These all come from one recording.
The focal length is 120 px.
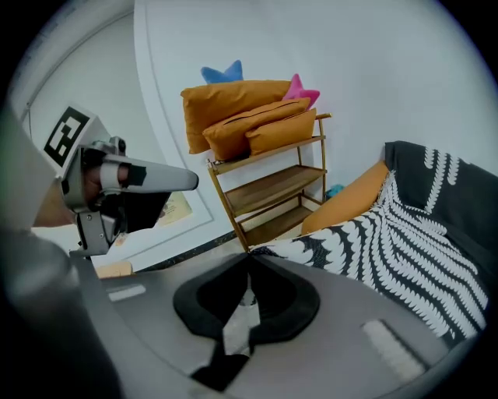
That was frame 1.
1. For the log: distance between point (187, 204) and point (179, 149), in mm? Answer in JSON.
{"value_mm": 383}
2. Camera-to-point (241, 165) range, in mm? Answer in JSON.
{"value_mm": 464}
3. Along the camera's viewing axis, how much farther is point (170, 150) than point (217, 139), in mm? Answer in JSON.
{"value_mm": 200}
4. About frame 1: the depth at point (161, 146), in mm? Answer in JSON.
{"value_mm": 569}
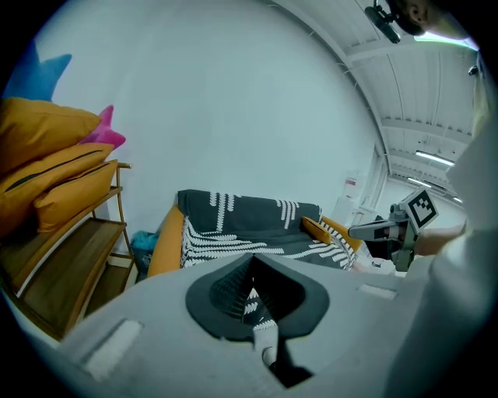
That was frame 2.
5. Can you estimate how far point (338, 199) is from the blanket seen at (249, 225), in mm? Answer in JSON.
{"value_mm": 1598}
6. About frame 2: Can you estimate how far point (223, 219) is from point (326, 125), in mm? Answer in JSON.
{"value_mm": 1503}
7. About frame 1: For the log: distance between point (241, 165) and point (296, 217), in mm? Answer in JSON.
{"value_mm": 728}
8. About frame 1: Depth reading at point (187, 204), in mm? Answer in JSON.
{"value_mm": 780}
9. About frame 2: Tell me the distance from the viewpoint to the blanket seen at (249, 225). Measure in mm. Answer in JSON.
{"value_mm": 929}
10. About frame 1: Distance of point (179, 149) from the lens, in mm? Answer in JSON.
{"value_mm": 617}
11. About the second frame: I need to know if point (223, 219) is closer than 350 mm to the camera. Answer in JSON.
{"value": false}
